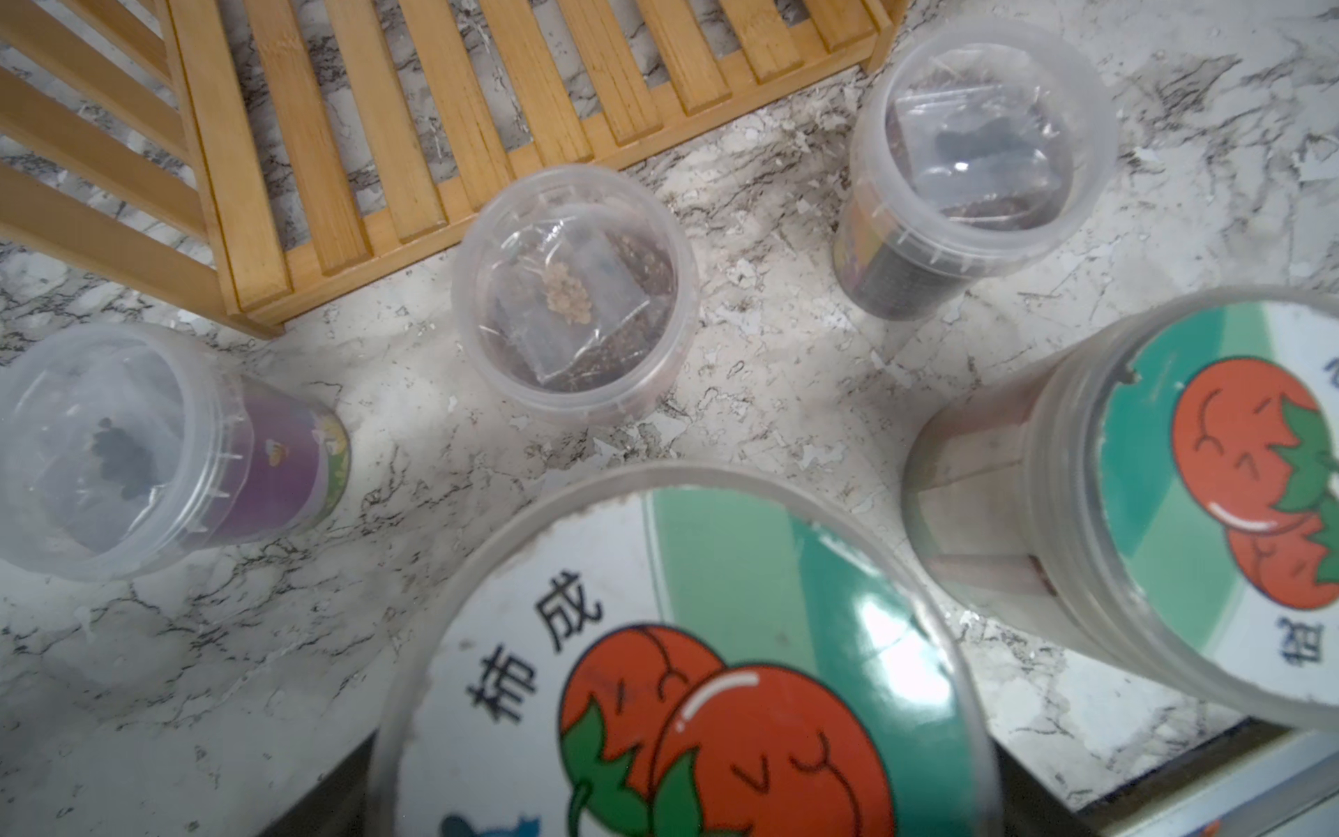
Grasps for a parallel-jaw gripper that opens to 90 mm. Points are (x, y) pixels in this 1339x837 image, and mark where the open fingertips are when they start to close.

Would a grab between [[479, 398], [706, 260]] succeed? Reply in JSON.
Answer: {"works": true}

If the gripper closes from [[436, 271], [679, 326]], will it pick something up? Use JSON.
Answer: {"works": false, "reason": "finger_hits_object"}

